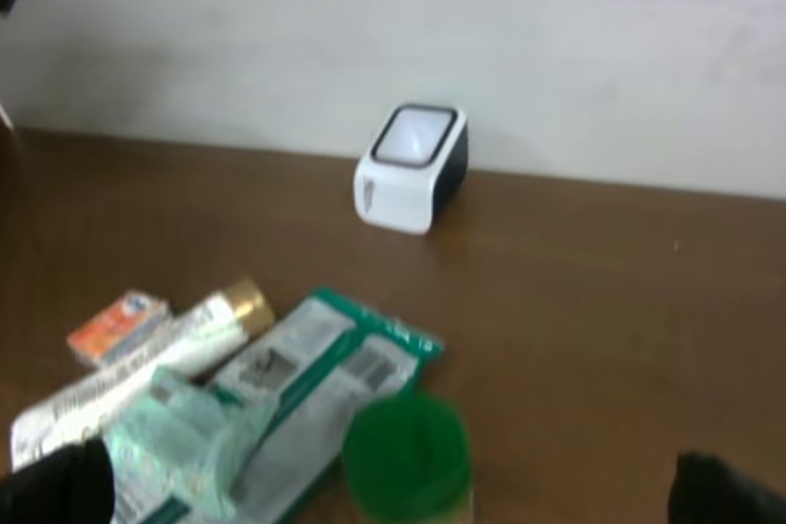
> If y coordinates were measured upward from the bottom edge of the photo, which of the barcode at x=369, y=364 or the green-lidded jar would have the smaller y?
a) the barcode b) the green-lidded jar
b
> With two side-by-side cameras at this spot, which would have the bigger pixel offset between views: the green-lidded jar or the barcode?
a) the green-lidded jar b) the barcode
a
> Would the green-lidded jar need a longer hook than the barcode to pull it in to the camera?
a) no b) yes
a
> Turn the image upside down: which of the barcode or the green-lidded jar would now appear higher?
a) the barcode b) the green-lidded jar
b
